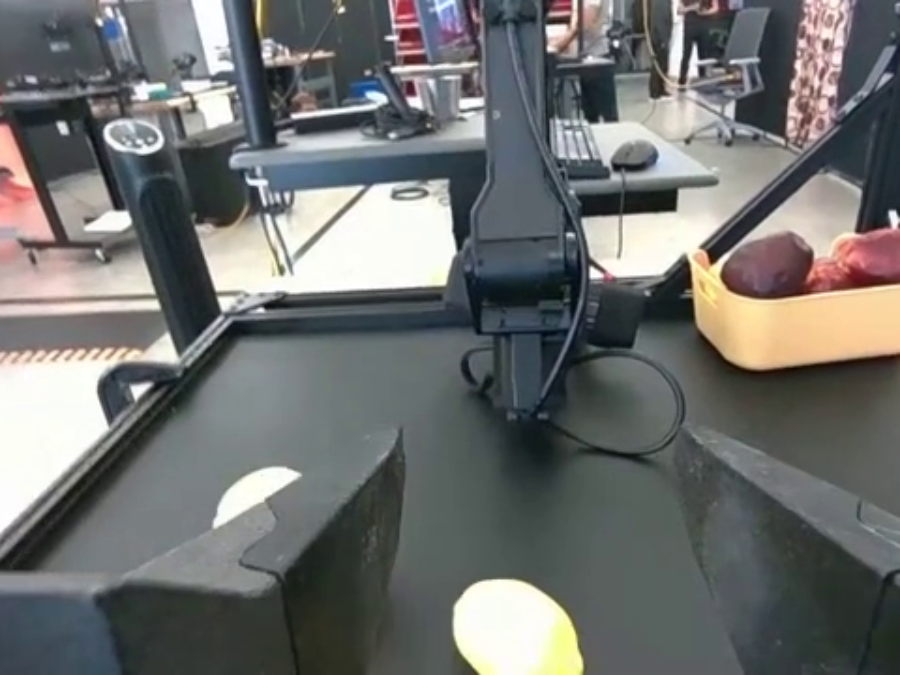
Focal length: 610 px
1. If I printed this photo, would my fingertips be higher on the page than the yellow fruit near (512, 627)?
yes
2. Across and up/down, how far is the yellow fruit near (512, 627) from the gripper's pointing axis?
right by 2 mm / down by 177 mm
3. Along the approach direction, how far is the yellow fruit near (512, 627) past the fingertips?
136 mm
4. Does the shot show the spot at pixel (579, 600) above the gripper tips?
no
